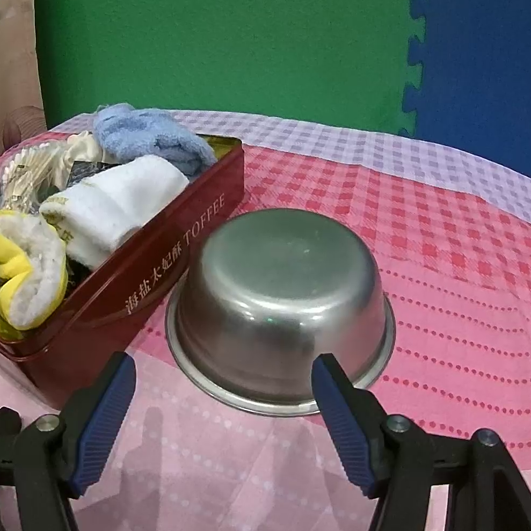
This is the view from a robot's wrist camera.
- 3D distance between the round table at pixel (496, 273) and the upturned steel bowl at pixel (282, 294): 8in.
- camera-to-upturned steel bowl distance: 5in.
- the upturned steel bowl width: 4in.
